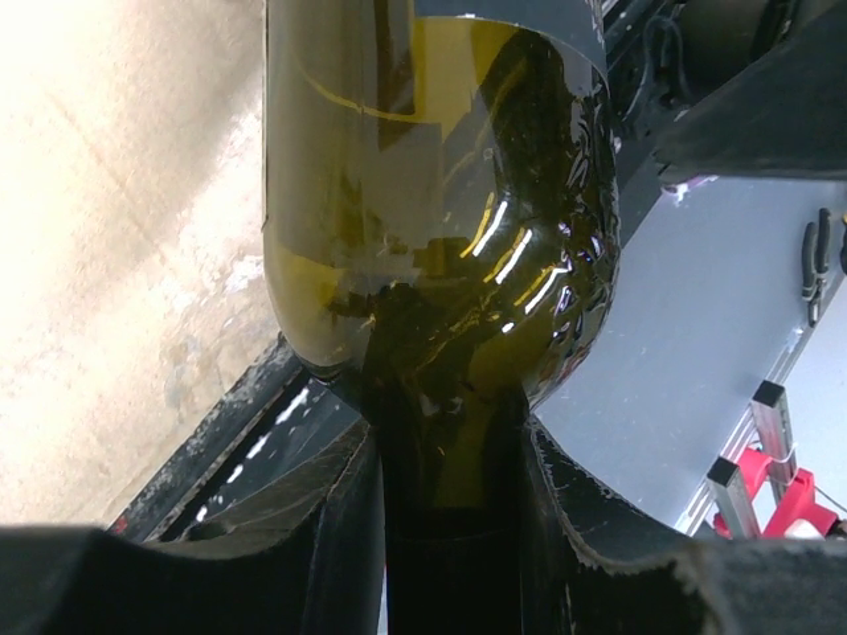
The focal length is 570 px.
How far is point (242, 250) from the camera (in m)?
0.218
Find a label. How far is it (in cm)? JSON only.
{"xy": [580, 27], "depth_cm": 10.4}
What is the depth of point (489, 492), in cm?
8.7
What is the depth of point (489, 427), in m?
0.108
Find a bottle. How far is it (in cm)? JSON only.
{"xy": [442, 248], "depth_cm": 9.3}
